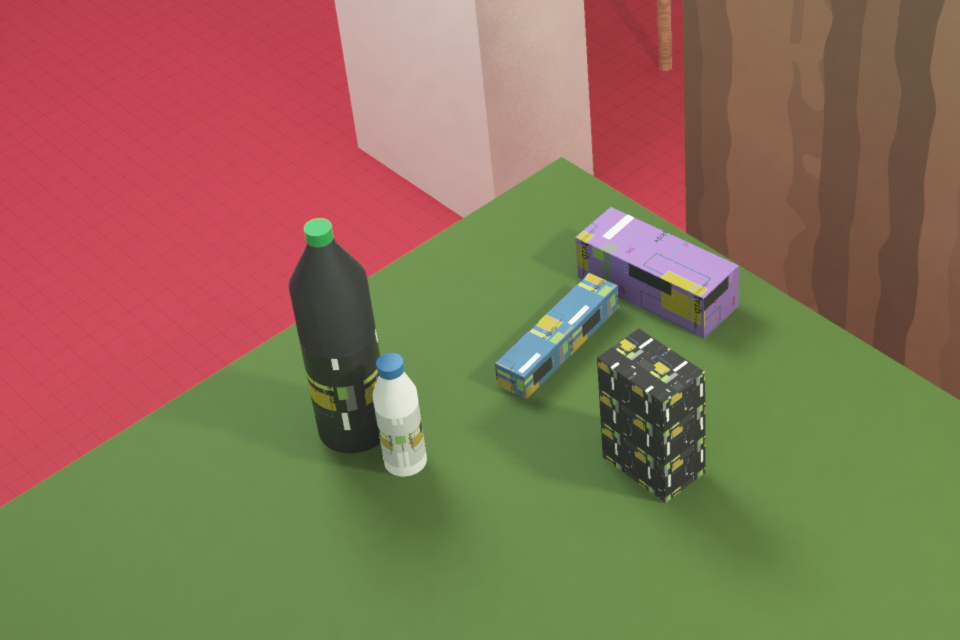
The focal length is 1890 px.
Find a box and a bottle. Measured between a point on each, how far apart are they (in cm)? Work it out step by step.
Box: pixel (652, 414), depth ~ 204.5 cm
Bottle: pixel (336, 340), depth ~ 210.0 cm
Difference in the image plane ~ 35.5 cm
Depth difference = 210.0 - 204.5 = 5.5 cm
Distance = sqrt(difference in the image plane**2 + depth difference**2) = sqrt(35.5**2 + 5.5**2) = 35.9 cm
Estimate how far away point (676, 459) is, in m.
2.094
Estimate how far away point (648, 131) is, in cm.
388.0
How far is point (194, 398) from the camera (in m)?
2.314
